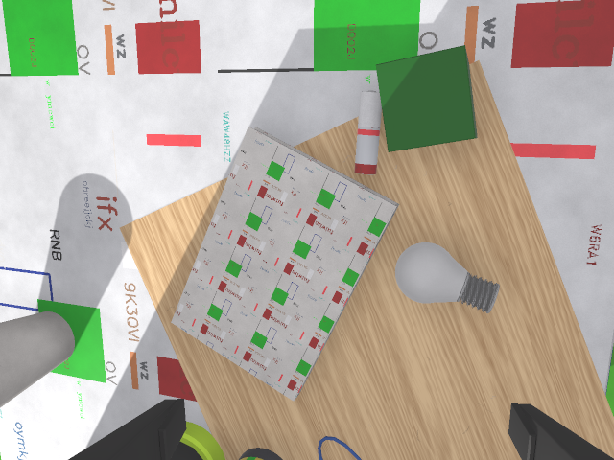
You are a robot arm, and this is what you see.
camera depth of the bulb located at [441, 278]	345 mm.
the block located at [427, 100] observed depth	294 mm.
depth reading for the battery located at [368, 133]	370 mm.
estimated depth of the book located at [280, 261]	425 mm.
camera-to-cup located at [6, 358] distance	472 mm.
